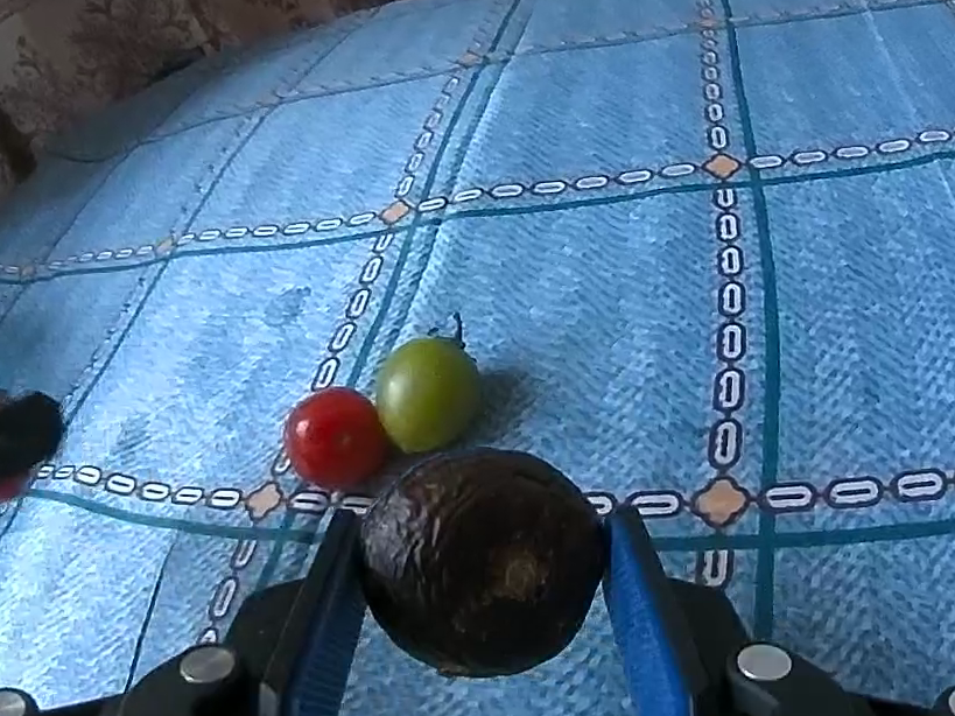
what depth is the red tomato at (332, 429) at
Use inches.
Depth: 7.2 inches.
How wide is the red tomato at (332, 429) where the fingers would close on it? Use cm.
Close to 2.6 centimeters.
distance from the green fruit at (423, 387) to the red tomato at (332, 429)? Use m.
Roughly 0.026 meters.
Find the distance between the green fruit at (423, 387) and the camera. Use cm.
Maybe 18.4 centimeters.
